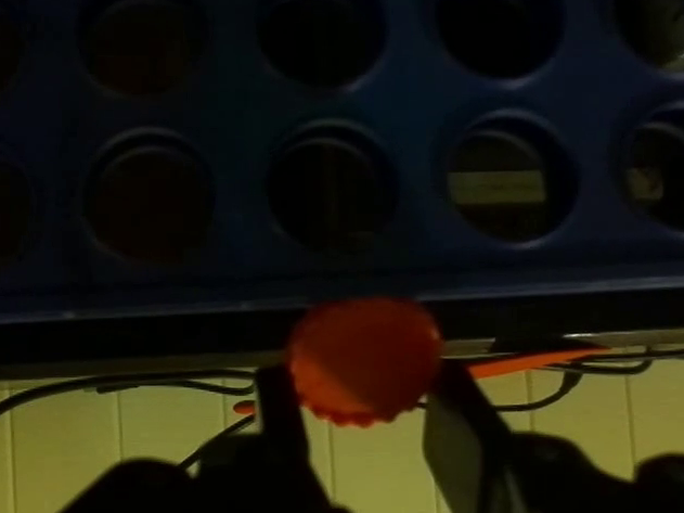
deeper of the point at column 237, row 184 and the point at column 680, row 389	point at column 680, row 389
the point at column 71, row 487 camera distance (millimeters)	563
depth at the gameboard near column 233, row 113 (millimeters)	155
distance camera to the orange chip near column 363, row 354 (millimeters)	160
spatial distance the point at column 120, row 118 to the gameboard near column 233, row 113 (millimeters)	22
straight-line distance the orange chip near column 363, row 354 to the point at column 71, row 487 (millimeters)	478
the point at column 337, row 263 camera range (millimeters)	155
